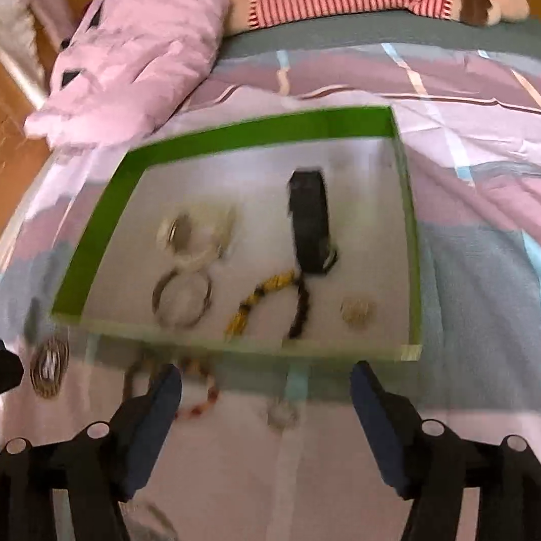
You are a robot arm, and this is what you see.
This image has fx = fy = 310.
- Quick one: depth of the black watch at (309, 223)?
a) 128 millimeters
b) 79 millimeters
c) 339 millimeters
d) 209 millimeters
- d
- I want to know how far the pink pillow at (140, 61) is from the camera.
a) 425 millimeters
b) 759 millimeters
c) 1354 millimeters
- a
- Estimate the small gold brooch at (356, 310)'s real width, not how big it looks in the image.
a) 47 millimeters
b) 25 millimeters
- b
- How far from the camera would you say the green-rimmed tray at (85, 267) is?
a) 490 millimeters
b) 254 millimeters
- b
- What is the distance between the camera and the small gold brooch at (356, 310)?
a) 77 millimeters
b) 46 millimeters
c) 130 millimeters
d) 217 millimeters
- d
